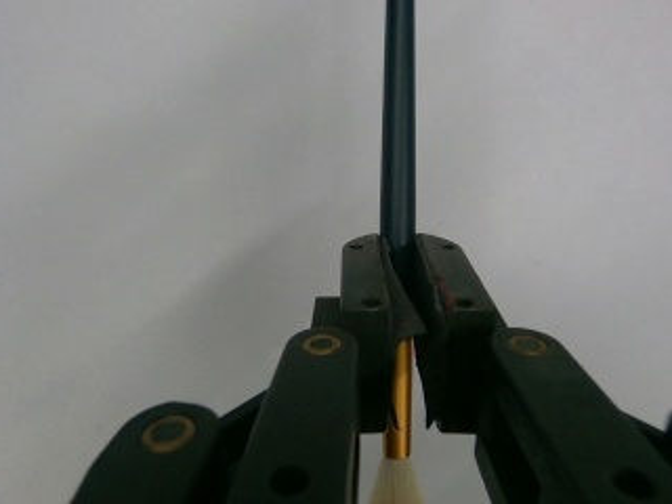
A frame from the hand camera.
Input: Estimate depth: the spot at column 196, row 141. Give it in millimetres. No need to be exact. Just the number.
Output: 160
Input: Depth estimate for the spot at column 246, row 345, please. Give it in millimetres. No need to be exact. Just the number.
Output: 159
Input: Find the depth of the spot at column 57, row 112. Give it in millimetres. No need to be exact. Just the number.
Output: 159
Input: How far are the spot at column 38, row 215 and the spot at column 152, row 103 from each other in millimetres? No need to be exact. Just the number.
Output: 54
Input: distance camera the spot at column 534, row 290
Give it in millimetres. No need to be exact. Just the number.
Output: 161
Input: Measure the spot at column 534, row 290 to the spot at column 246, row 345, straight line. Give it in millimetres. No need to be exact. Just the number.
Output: 104
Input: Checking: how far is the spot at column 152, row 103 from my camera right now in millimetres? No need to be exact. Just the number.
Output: 160
